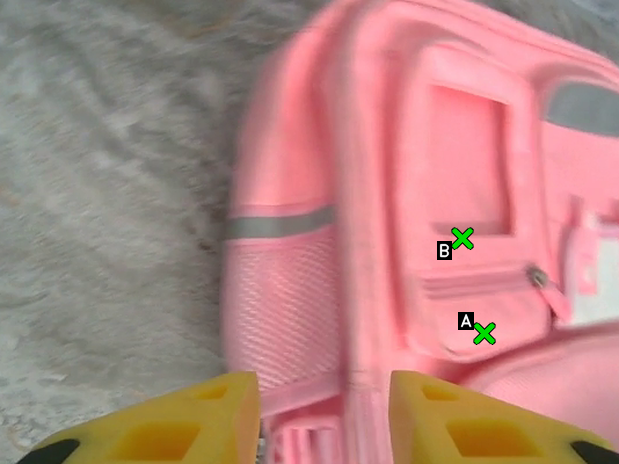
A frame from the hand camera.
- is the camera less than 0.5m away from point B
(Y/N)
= Y
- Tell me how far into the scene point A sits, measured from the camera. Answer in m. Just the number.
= 0.221
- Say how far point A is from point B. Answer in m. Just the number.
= 0.048
